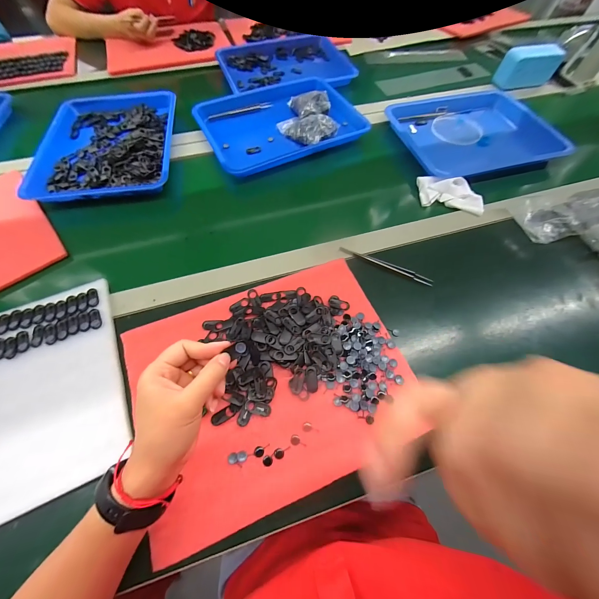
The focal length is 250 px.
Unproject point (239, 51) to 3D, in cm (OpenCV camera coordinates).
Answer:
(-17.5, -71.8, 73.5)

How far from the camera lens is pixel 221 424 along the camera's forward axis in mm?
303

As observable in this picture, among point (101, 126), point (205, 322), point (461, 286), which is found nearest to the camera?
point (205, 322)

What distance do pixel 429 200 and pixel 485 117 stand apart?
1.276 feet

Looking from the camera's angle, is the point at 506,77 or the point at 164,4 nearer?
the point at 506,77

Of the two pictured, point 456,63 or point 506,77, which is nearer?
point 506,77

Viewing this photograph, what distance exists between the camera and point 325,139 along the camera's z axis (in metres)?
0.545

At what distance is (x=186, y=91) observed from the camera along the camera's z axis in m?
0.976

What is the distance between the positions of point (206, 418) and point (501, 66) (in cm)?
105.5

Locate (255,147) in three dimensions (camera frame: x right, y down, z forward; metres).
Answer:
(-0.096, -0.328, 0.548)

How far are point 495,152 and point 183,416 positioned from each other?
75.7cm

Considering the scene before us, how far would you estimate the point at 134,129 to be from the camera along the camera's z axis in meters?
0.559

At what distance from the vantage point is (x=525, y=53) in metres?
0.624

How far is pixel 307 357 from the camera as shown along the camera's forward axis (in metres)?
0.332

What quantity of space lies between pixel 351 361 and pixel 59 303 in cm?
41.8

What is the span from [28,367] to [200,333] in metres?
0.219

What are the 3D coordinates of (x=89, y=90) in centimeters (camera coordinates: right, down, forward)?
(-59.0, -58.9, 71.4)

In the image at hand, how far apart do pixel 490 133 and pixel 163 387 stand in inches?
33.28

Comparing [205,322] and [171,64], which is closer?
[205,322]

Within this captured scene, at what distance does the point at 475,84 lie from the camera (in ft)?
2.363

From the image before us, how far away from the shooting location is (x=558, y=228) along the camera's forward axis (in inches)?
17.47

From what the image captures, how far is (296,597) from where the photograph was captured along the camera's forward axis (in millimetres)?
214

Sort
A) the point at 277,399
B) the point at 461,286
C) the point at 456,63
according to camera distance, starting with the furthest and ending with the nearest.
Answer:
the point at 456,63, the point at 461,286, the point at 277,399
